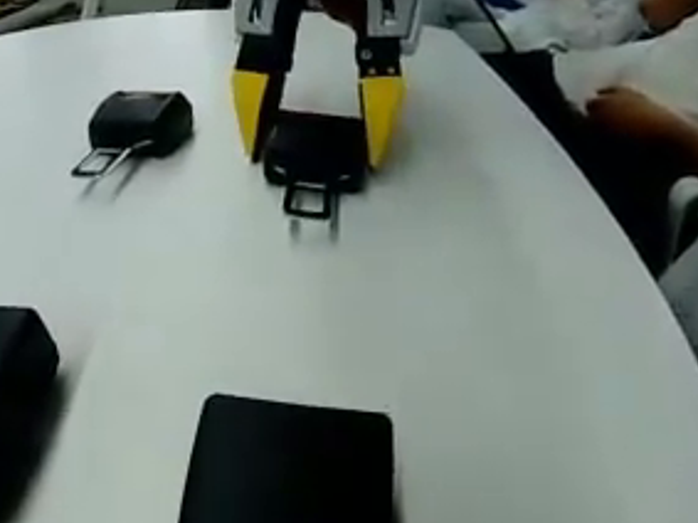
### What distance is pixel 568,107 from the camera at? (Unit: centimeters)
90.1 cm

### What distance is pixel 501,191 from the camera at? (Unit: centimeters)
29.1 cm

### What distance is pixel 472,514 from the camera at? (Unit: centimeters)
13.8 cm

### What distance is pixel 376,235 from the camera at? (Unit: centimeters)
23.7 cm

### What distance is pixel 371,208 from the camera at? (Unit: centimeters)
25.4 cm

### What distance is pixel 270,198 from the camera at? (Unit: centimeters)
25.1 cm

